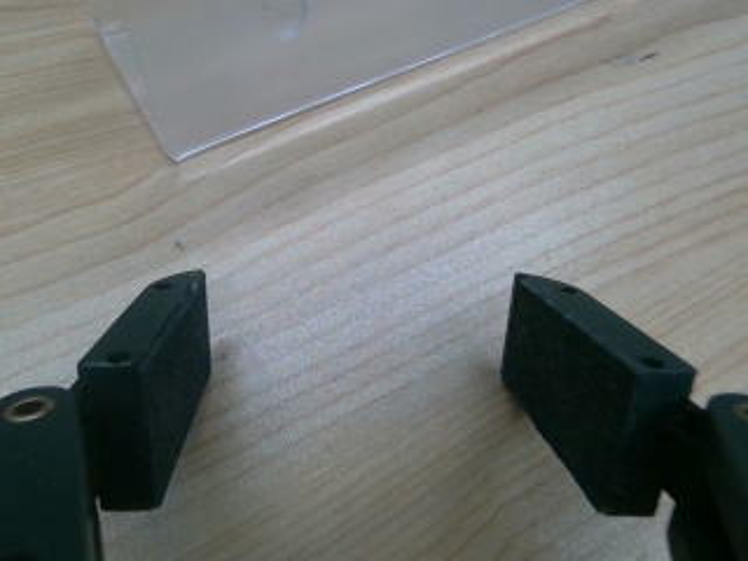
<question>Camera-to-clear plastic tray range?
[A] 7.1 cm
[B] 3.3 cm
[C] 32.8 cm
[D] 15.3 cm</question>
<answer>[D]</answer>
